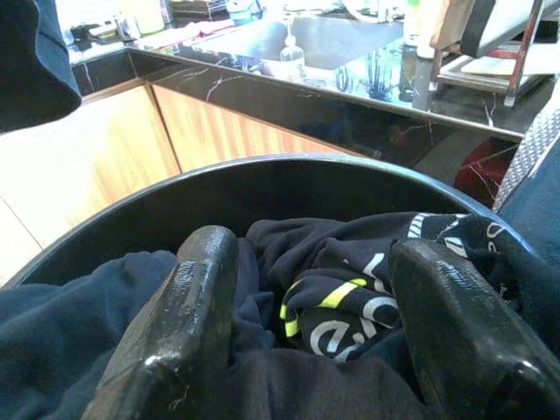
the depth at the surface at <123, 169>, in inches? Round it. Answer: 49 in
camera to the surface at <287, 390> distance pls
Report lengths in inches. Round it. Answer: 4 in
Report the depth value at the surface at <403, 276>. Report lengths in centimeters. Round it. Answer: 10 cm
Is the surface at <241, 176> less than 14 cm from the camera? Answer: No
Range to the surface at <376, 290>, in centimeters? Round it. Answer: 18 cm
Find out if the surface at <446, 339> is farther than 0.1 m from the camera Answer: No
